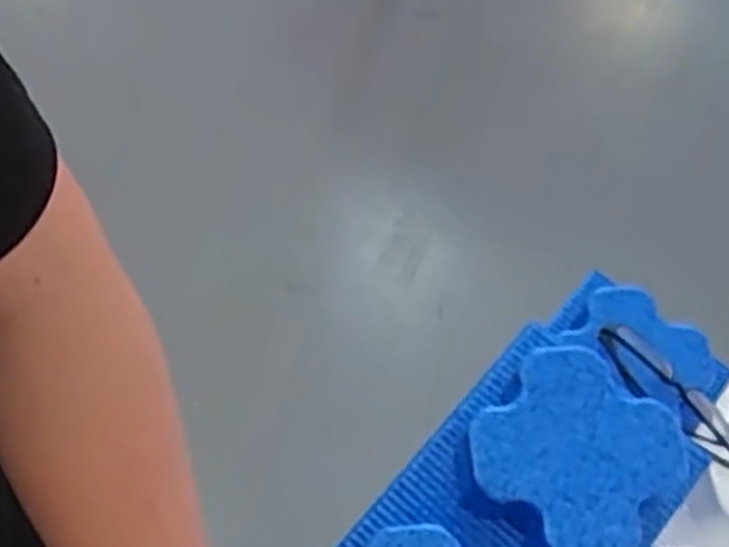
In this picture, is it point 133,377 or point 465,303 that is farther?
point 465,303

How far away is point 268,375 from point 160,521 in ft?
5.160

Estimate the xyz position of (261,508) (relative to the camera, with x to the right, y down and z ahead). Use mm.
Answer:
(-219, 502, 1961)

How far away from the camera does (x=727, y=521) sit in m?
0.741

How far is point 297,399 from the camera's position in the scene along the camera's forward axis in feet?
6.388

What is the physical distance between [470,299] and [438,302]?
6.7cm

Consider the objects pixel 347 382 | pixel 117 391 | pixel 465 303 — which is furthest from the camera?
pixel 347 382

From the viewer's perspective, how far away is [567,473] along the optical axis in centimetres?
56.3

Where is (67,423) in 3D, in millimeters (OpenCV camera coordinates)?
(-125, 63, 385)

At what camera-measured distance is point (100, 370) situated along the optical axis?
1.236ft

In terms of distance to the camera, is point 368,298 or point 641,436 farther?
point 368,298

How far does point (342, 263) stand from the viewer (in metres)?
1.859

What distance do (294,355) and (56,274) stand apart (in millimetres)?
1604

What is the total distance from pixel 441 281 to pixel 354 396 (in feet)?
1.032

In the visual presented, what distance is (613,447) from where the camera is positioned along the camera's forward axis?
22.67 inches

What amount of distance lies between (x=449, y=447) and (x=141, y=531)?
0.843ft

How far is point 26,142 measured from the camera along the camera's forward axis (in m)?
0.359

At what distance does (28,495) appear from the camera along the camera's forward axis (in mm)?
407

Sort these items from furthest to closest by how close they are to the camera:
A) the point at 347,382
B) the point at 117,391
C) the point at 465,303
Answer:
1. the point at 347,382
2. the point at 465,303
3. the point at 117,391

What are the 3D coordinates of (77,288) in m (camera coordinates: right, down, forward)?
(-0.113, 0.006, 0.360)

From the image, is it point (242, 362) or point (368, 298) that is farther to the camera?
point (242, 362)

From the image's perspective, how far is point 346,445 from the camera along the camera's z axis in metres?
1.880

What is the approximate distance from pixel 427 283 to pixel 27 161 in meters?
1.416
